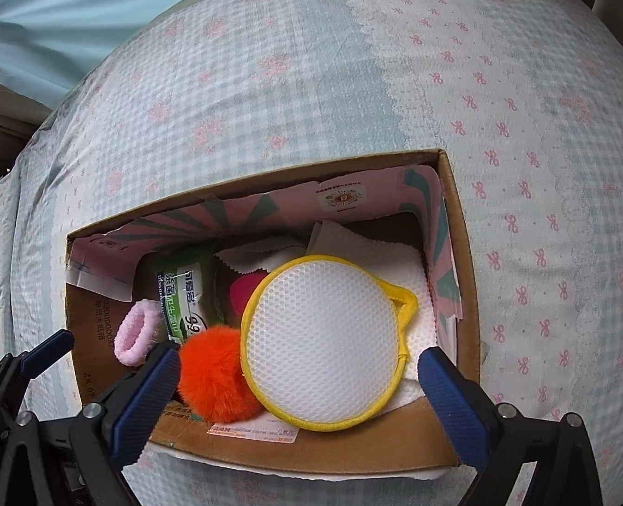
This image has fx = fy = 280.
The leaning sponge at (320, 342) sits 16.6 cm from the camera.
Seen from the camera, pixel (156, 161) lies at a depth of 30.4 cm.
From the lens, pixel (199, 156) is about 28.5 cm away.
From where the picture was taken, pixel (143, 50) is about 36.2 cm away.
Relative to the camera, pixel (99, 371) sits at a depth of 20.3 cm.
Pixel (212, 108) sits 28.9 cm from the camera.
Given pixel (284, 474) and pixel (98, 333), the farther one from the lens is pixel (98, 333).
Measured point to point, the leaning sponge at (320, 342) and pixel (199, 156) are 23.9 cm apart.
